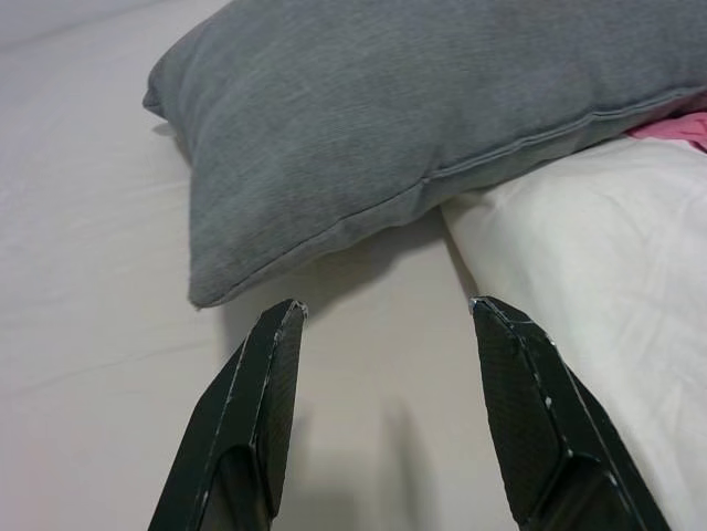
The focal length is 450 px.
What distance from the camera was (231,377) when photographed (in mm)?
79

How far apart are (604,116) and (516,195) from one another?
65 mm

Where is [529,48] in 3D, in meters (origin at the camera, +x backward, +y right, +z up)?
(-0.222, 0.086, 0.107)

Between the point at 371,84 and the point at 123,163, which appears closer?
the point at 371,84

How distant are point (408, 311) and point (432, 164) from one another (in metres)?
0.097

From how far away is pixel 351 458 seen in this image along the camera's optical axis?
228 millimetres

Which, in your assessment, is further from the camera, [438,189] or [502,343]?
[438,189]

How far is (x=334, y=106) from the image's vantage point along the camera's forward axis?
201 mm

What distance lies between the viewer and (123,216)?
0.380m

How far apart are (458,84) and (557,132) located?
68mm

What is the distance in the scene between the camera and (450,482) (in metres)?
0.218

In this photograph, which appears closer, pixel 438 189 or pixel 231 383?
pixel 231 383

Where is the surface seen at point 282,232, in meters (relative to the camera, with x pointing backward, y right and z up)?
(-0.204, -0.034, 0.014)

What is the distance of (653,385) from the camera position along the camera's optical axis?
0.595 feet

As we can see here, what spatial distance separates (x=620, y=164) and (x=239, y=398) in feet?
0.862

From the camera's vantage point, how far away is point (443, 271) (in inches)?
11.14

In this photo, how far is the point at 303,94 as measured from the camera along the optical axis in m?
0.208
